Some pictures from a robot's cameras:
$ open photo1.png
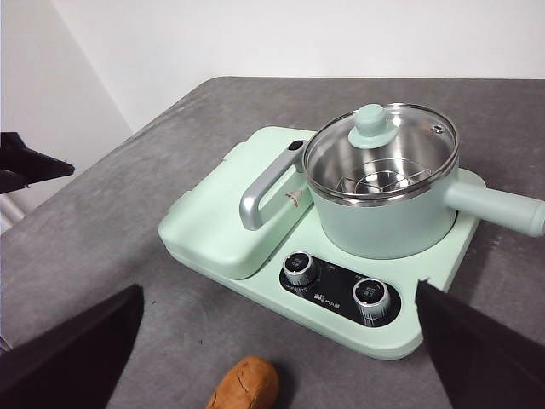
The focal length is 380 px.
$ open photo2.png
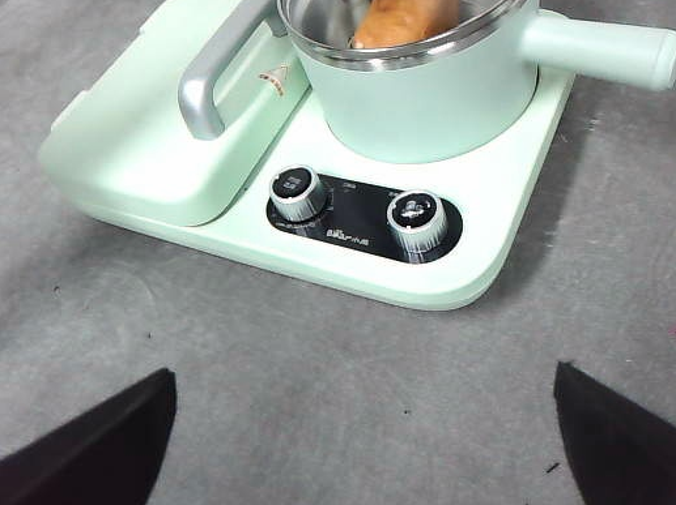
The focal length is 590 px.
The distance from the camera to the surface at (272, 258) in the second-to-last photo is 45.2 cm.
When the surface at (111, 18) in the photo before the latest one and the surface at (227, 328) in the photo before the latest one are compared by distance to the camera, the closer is the surface at (227, 328) in the photo before the latest one.
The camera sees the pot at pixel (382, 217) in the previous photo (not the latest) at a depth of 36.5 cm.
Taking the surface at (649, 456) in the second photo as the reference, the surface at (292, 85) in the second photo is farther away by 35.3 cm.
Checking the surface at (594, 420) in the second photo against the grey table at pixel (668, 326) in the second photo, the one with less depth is the surface at (594, 420) in the second photo.
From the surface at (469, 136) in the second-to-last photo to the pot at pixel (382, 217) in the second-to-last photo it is 32.4 cm.
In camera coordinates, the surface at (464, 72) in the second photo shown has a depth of 33.0 cm.
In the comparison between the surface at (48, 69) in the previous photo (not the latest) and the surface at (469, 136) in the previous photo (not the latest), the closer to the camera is the surface at (469, 136) in the previous photo (not the latest).
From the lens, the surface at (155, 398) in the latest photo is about 11.3 cm away.
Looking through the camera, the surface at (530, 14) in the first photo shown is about 60.2 cm away.
